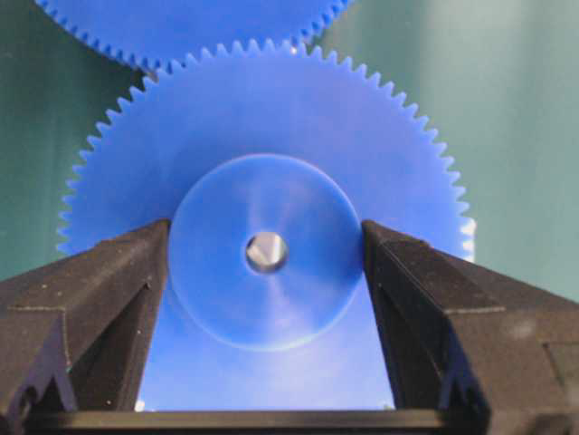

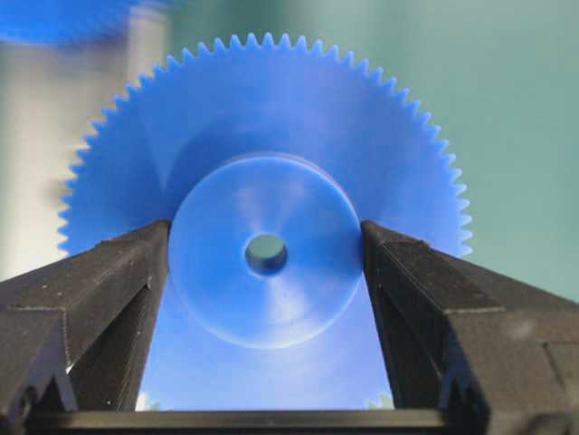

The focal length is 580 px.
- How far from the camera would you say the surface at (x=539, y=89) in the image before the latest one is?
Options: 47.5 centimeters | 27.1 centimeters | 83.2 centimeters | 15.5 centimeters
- 27.1 centimeters
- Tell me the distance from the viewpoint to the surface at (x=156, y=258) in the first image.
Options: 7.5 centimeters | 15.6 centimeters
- 15.6 centimeters
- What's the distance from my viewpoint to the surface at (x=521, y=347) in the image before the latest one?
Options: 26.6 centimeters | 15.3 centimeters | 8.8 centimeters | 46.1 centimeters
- 8.8 centimeters
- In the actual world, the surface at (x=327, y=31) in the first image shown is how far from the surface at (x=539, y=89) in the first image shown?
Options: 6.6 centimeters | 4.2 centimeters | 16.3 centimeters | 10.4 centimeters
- 10.4 centimeters
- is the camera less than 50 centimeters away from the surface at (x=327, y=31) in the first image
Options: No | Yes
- Yes
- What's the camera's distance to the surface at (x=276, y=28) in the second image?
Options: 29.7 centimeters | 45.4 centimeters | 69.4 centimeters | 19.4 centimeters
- 29.7 centimeters
